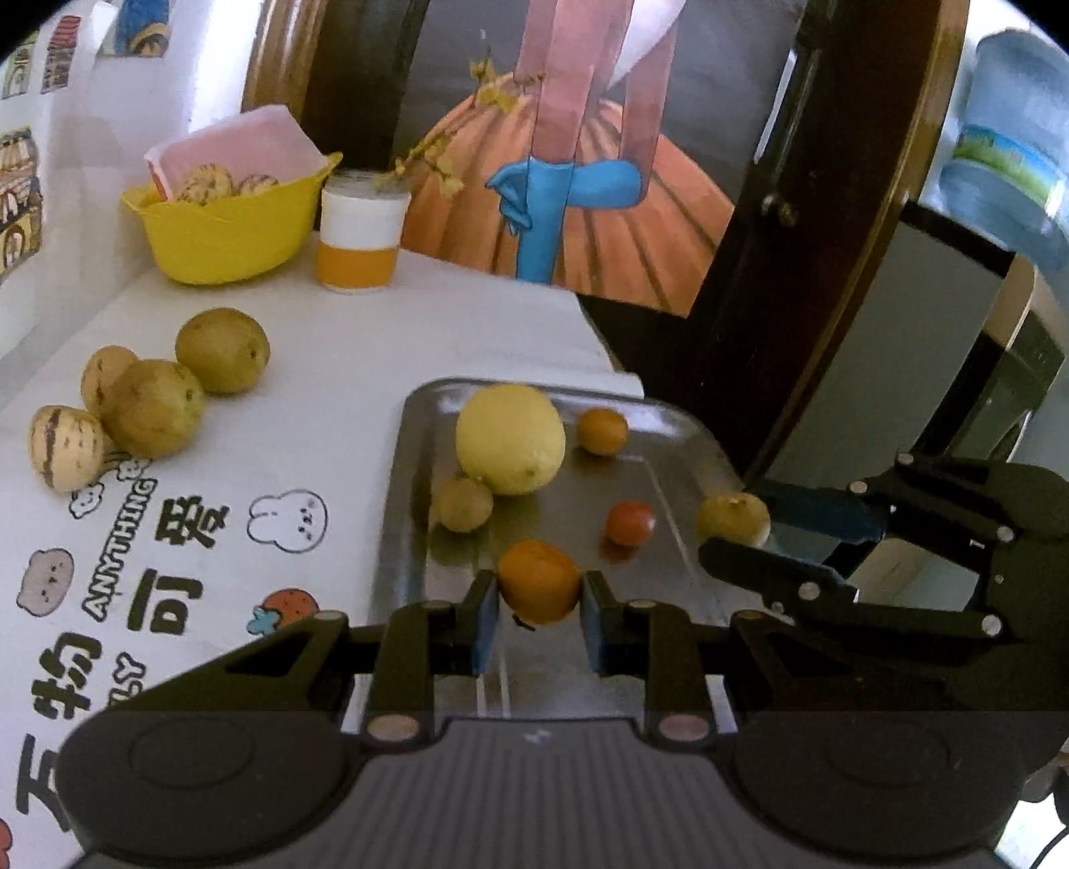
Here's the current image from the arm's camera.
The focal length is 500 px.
> Out of the large yellow citrus located at (x=510, y=430) and the metal tray, which is closer in? Use a full sentence.
Of the large yellow citrus located at (x=510, y=430) and the metal tray, the shallower in depth is the metal tray.
> For a two-finger grasp, how wide is the large yellow citrus located at (x=510, y=430), in millimetres? Use a full sentence.
Measured across, the large yellow citrus located at (x=510, y=430) comes to 54mm.
> What distance separates the tan-green fruit located at (x=220, y=345) from the camera, in millimetres? Use a full sentence.
Looking through the camera, the tan-green fruit located at (x=220, y=345) is about 235mm away.
> What's the z-distance of the yellow bowl from the camera, in millimetres? Use a full sentence.
The estimated depth of the yellow bowl from the camera is 322mm.
